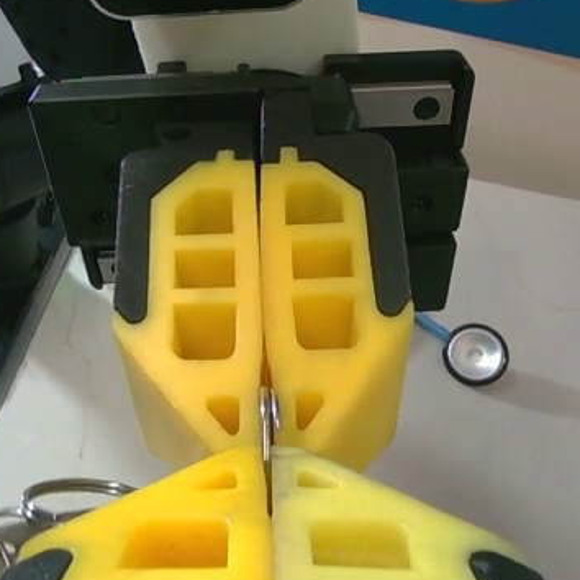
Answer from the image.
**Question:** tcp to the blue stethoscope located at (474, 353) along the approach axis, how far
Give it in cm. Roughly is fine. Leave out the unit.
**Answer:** 31

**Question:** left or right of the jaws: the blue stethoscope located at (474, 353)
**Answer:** right

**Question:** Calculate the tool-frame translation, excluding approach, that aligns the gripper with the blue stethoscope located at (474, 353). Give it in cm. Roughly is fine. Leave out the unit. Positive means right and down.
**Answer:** 15, 20

